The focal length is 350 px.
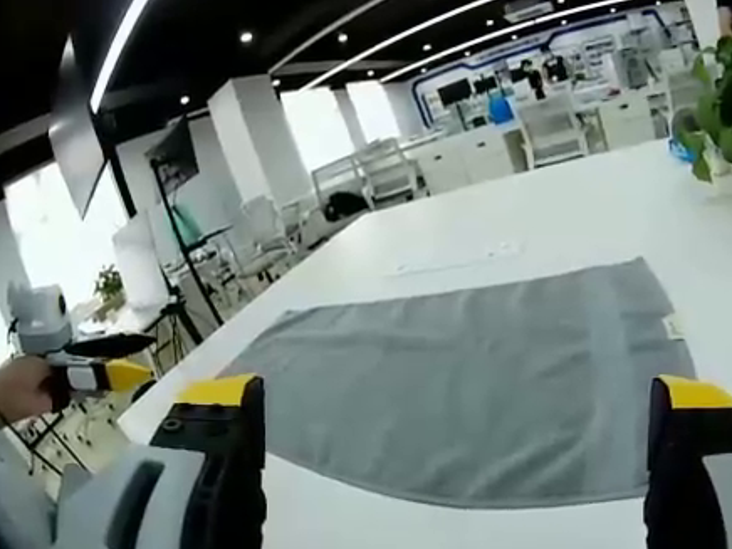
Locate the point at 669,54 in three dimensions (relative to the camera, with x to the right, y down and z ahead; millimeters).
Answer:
(2650, -1956, 1869)

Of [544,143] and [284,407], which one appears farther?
[544,143]

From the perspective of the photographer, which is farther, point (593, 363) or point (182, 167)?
point (182, 167)

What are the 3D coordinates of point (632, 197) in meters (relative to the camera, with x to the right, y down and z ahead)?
(0.522, -0.142, 0.552)

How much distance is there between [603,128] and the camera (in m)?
2.06

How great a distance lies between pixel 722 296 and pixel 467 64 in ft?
20.74

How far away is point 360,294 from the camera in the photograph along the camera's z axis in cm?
72.3

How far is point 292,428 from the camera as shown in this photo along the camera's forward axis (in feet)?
1.38

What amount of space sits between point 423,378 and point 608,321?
225 millimetres

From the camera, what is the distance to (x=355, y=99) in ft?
18.06

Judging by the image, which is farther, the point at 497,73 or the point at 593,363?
the point at 497,73

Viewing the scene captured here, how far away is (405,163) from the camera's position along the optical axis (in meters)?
3.09

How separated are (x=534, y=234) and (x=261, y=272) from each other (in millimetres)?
2966

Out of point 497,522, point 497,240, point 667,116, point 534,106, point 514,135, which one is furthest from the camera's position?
point 514,135

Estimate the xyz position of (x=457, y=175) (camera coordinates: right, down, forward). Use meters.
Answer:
(0.772, -0.847, 2.897)

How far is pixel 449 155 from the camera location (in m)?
2.87

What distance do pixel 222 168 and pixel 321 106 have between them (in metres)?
2.03

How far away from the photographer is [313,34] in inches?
158.14

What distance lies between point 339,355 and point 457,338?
0.614 feet

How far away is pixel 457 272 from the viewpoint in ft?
2.04

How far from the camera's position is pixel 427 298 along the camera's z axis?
0.59m

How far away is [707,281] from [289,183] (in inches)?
197.99

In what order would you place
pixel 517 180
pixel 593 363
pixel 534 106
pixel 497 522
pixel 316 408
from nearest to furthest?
pixel 497 522 → pixel 593 363 → pixel 316 408 → pixel 517 180 → pixel 534 106
